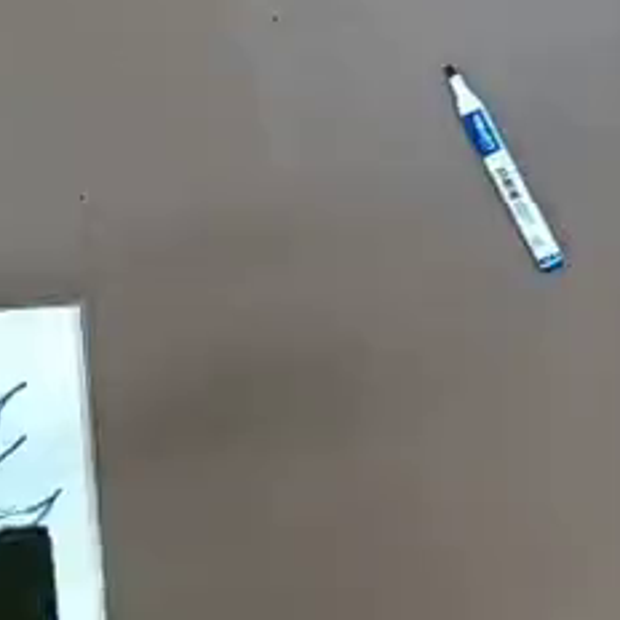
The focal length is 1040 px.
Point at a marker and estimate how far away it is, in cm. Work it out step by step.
Position in the image: (471, 113)
Edges: (447, 65), (554, 269)
Apparent size = √((554 - 447)² + (269 - 65)²) = 230 px
Physical size ≈ 13.8 cm
Depth = focal length · physical size / apparent size = 1040 · 13.8 / 230 = 62.4 cm
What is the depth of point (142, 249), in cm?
61.8
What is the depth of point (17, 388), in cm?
61.0
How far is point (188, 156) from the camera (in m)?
0.616
